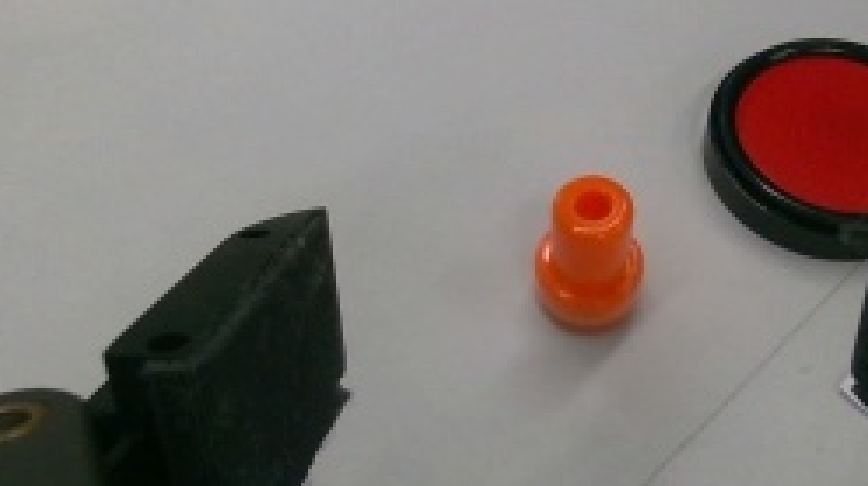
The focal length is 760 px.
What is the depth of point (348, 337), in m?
0.186
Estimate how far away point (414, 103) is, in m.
0.222
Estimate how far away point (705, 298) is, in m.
0.192
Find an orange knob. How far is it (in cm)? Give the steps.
Location: (589, 267)
Endpoints: (540, 251), (638, 251)
Size in pixels = 638 - 540 = 98 px
Actual size ≈ 2.3 cm
Depth = focal length · actual size / size in pixels = 760 · 2.3 / 98 = 17.8 cm
